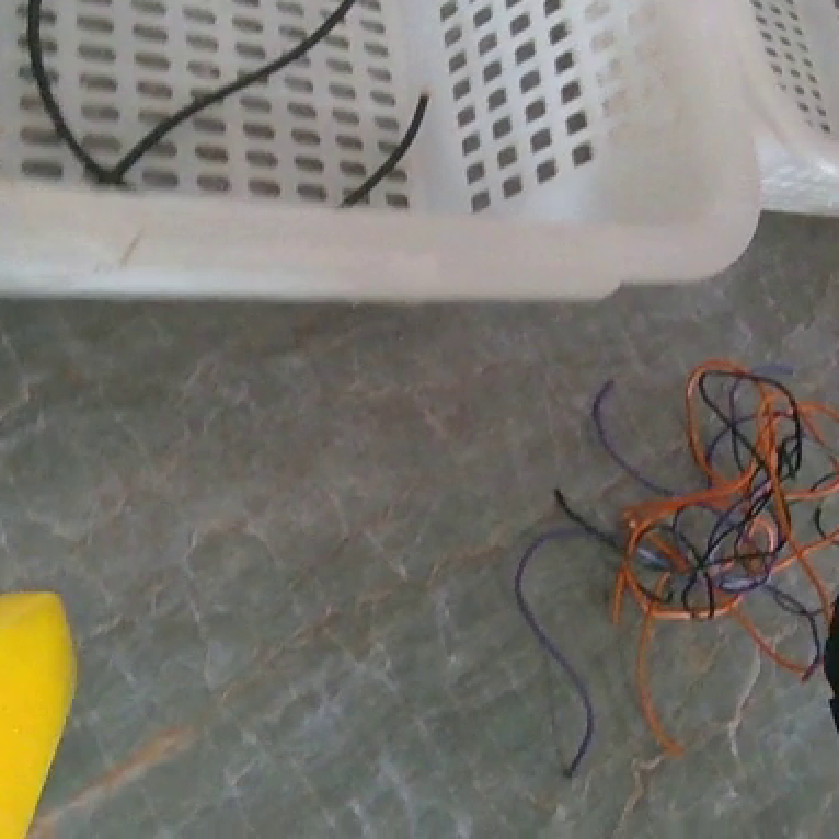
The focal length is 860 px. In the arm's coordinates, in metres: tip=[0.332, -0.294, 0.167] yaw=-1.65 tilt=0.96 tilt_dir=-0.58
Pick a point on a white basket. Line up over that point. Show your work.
White basket: pixel (290, 237)
Spot straight below the gripper: (106, 636)
Gap right in the picture ≈ -0.001 m
Gap up in the picture ≈ 0.066 m
Picture right, in the arm's axes = (cos(yaw), sin(yaw)) = (cos(-1.65), sin(-1.65)) = (-0.079, -0.997)
Picture up, in the arm's axes = (-sin(yaw), cos(yaw)) = (0.997, -0.079)
Move = gap right * picture right + gap up * picture up = -0.001 * (-0.079, -0.997) + 0.066 * (0.997, -0.079) = (0.066, -0.004) m
Target = tip + move = (0.332, -0.294) + (0.066, -0.004) = (0.398, -0.298) m
Distance to move = sqrt(0.066^2 + (-0.004)^2) = 0.066 m
Lined up before the move (within 0.02 m)? 0.066 >= 0.02, so no
